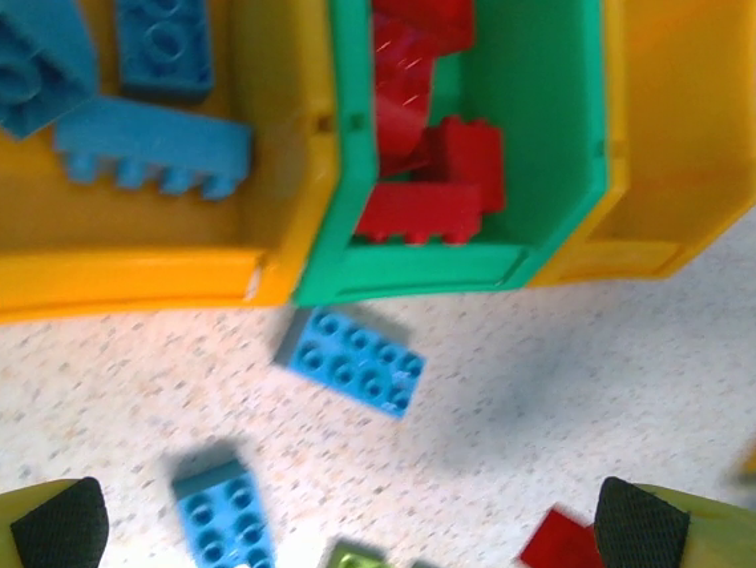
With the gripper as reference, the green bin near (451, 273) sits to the right.
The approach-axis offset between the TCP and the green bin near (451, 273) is 14.5 cm.
